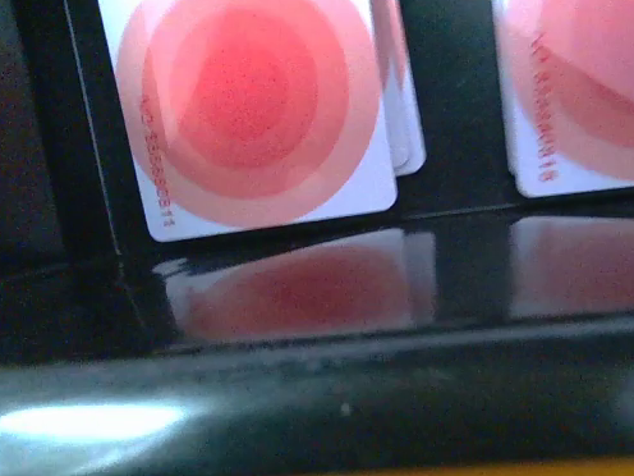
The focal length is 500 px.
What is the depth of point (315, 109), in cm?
10.2
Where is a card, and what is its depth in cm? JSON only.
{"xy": [246, 69], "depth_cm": 10.2}
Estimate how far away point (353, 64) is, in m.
0.100
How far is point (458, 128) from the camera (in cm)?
10.4
